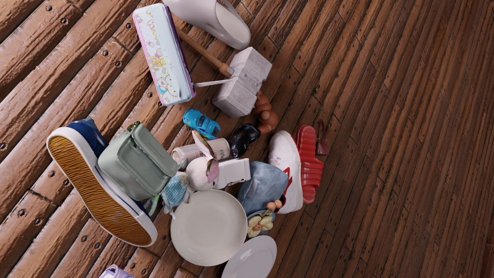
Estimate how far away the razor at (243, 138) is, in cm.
91.3
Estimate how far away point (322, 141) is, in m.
1.16
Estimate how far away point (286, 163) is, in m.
0.96
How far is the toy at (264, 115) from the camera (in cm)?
97.6
